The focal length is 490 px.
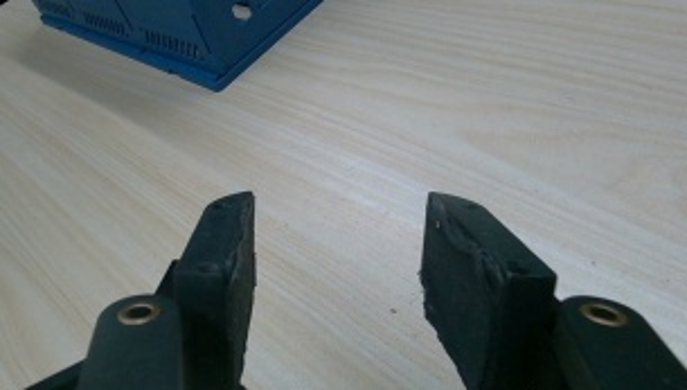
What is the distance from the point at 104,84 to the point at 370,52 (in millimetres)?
180

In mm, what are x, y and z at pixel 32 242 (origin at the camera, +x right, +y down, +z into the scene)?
(-158, 24, 233)

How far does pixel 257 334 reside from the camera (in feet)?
0.589

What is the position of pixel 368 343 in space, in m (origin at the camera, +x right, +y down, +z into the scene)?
(0.008, 0.051, 0.170)

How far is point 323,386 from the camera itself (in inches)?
6.42

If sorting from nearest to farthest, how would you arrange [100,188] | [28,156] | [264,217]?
[264,217] → [100,188] → [28,156]

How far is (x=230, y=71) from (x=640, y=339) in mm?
257

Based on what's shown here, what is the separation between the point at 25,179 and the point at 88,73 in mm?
98

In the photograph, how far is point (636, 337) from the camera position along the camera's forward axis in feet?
0.219

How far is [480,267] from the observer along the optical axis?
0.251ft

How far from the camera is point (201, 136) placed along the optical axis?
0.850 feet

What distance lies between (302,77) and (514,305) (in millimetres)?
222

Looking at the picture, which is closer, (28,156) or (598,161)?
(598,161)

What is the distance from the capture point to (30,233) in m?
0.238

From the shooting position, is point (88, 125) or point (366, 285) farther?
point (88, 125)

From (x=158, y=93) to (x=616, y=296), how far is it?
25.7 centimetres

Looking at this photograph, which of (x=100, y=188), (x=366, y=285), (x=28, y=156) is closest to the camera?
(x=366, y=285)

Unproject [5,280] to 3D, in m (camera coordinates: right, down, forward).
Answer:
(-0.163, 0.041, 0.221)

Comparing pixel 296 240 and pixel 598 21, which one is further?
pixel 598 21

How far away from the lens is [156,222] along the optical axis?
22.5 centimetres

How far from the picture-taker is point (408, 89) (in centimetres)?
24.9

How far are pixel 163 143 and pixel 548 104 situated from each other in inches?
7.59

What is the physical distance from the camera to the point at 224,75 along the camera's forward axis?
0.283 m
